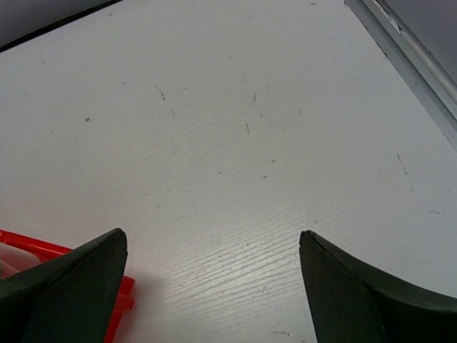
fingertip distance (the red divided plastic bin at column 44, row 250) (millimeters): 215
